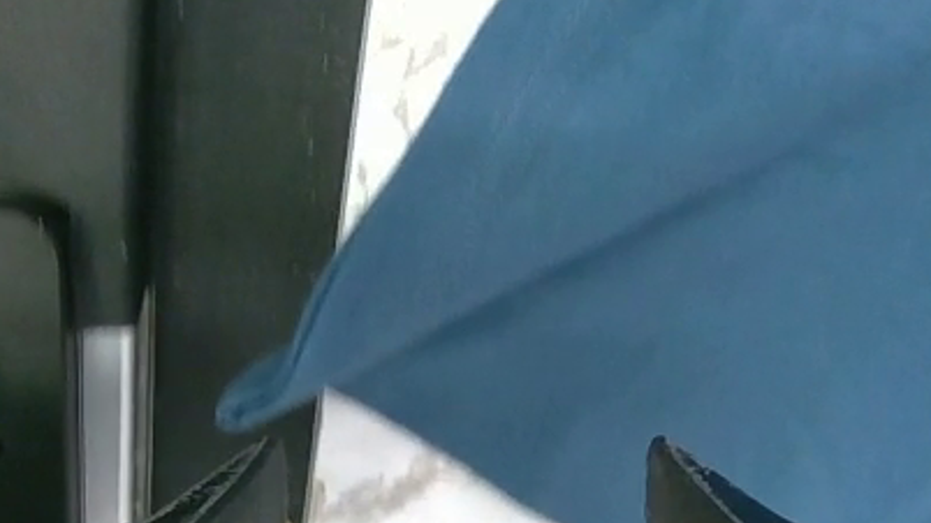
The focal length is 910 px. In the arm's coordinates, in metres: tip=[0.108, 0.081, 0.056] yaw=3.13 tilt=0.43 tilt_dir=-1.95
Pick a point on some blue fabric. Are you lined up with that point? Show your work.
Blue fabric: pixel (811, 174)
Spot straight below the gripper: (428, 349)
Error right in the image ≈ 0.080 m
Error up in the image ≈ 0.035 m
Image right, in the arm's axes = (cos(yaw), sin(yaw)) = (cos(3.13), sin(3.13)) = (-1.000, 0.012)
Image up, in the arm's axes = (-sin(yaw), cos(yaw)) = (-0.012, -1.000)
Move = error right * image right + error up * image up = 0.080 * (-1.000, 0.012) + 0.035 * (-0.012, -1.000) = (-0.080, -0.034) m
Goal = tip + move = (0.108, 0.081) + (-0.080, -0.034) = (0.028, 0.047) m
Distance to move = sqrt((-0.080)^2 + (-0.034)^2) = 0.087 m
Lined up (within 0.02 m)? 0.087 >= 0.02, so no
